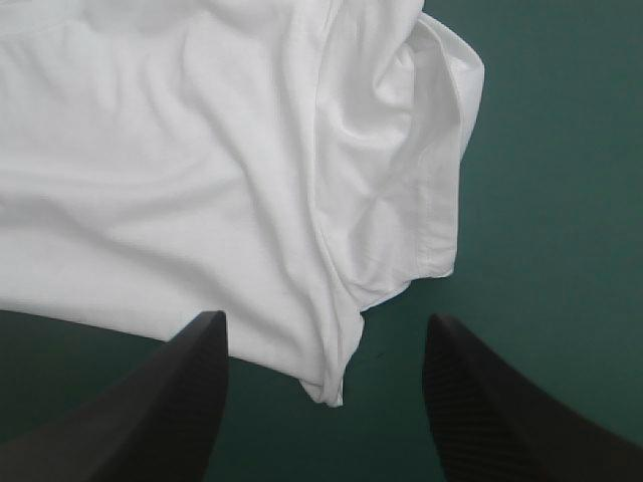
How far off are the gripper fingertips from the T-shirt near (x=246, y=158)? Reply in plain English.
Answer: It measures 20.7 centimeters.
